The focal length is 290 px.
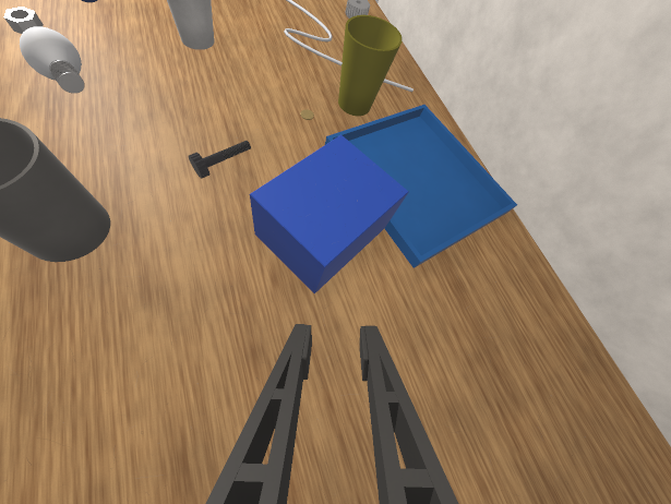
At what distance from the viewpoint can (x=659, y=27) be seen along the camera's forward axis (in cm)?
35.5

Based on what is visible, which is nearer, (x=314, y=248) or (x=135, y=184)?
(x=314, y=248)

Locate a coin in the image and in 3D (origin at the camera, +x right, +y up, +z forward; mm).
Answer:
(307, 115), at (-42, 204, 434)

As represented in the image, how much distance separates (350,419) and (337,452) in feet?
0.095

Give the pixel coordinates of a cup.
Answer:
[366,61]

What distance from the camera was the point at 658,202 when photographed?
1.275 ft

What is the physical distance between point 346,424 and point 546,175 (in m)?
0.523

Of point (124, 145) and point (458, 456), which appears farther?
point (124, 145)

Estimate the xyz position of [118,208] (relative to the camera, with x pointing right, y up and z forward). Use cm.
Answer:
(-24.2, 4.8, 32.0)

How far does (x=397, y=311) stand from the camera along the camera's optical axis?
1.079ft

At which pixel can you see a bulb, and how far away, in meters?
(52, 57), 0.340 meters

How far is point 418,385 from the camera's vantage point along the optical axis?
0.977 ft

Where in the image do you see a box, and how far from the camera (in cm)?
[324, 211], 27.4 cm

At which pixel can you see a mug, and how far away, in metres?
(35, 196), 0.220 metres

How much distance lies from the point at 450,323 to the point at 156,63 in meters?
0.542

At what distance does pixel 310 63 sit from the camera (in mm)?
491

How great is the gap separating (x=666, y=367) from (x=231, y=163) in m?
0.669

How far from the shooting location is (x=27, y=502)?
0.209 m

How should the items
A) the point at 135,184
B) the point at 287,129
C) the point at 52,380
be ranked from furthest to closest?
the point at 287,129 → the point at 135,184 → the point at 52,380

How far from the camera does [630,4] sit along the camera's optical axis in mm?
373

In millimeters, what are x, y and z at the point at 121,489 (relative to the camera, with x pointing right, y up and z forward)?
(-168, -187, 222)

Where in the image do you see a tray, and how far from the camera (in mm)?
[430, 181], 420 mm

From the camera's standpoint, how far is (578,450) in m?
0.300
